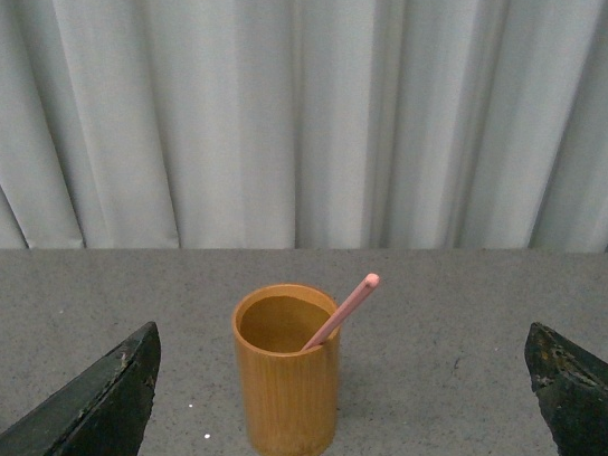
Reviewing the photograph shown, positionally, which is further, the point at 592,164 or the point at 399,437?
the point at 592,164

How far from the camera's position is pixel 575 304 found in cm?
55.4

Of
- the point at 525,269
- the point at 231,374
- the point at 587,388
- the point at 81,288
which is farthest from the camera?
the point at 525,269

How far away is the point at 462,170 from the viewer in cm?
63.7

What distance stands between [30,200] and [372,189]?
0.477 metres

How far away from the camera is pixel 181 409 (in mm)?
414

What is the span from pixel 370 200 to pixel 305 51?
0.222 metres

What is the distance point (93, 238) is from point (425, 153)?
1.646 feet

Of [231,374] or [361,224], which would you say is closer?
[231,374]

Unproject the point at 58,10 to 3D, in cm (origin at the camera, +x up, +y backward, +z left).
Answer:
(23.7, -47.9, 26.7)

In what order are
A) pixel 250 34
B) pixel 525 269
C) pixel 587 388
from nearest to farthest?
1. pixel 587 388
2. pixel 250 34
3. pixel 525 269

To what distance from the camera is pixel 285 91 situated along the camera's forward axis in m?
0.558

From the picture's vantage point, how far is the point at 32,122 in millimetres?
555

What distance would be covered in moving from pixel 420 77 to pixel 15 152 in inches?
21.01

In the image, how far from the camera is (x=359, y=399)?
1.399 feet

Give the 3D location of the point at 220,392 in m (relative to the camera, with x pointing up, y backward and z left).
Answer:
(-0.161, -0.431, 0.081)

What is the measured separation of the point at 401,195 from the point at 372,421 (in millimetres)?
364

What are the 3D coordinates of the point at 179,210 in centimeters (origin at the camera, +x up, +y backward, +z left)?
(2.6, -65.7, 18.5)

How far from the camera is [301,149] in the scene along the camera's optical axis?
0.629 m

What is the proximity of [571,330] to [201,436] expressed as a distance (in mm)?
425

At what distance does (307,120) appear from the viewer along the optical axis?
23.98 inches

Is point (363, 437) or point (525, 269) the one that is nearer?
point (363, 437)

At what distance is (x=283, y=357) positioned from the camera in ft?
1.006
